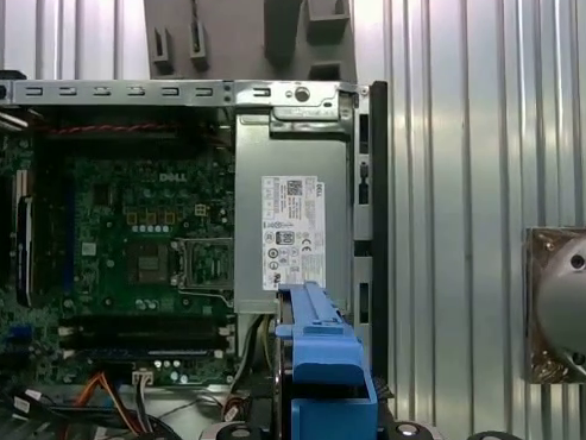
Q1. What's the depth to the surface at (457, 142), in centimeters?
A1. 49.2 centimeters

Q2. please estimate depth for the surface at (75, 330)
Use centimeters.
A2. 43.8 centimeters

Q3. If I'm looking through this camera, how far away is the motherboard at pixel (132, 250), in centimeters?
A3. 45.5 centimeters

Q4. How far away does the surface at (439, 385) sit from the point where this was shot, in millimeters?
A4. 485 millimeters

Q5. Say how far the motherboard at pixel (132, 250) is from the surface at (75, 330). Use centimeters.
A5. 9.0 centimeters

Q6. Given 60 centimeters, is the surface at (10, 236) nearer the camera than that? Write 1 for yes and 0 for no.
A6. 1

